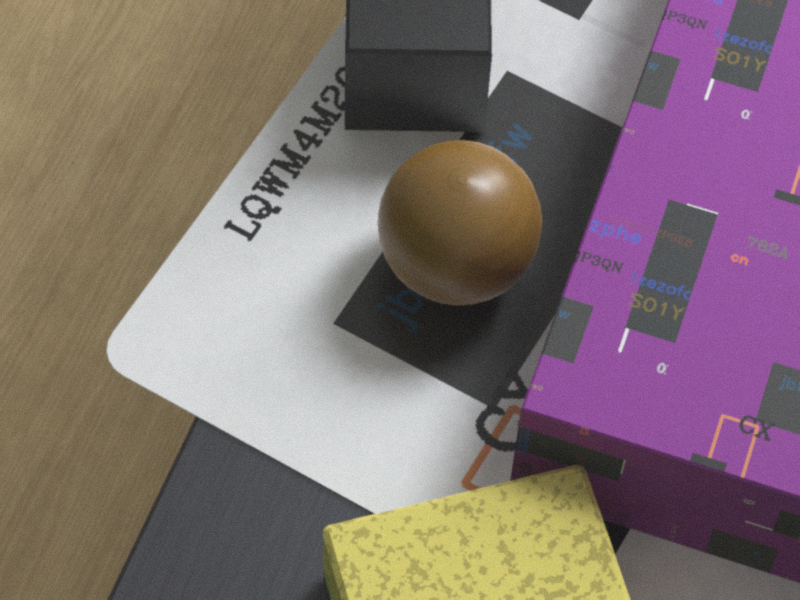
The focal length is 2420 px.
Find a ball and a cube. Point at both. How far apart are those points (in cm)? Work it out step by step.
Ball: pixel (459, 222), depth ~ 80.6 cm
Cube: pixel (417, 65), depth ~ 84.8 cm
Difference in the image plane ~ 5.8 cm
Depth difference = 84.8 - 80.6 = 4.2 cm
Straight-line distance = sqrt(difference in the image plane**2 + depth difference**2) = sqrt(5.8**2 + 4.2**2) = 7.2 cm
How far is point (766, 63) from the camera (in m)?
0.830
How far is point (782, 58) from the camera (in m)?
0.831
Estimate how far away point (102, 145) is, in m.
1.647
